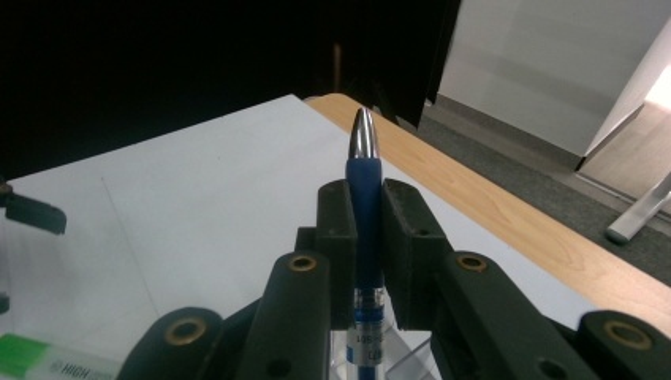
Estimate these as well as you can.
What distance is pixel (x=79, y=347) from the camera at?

25.8 centimetres

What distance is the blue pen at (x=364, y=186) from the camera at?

9.4 centimetres

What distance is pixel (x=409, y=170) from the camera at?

46.0 centimetres

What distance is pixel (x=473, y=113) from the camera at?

172.3 centimetres

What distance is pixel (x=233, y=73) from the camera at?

104.5 centimetres

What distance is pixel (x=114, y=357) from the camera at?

25.4 centimetres

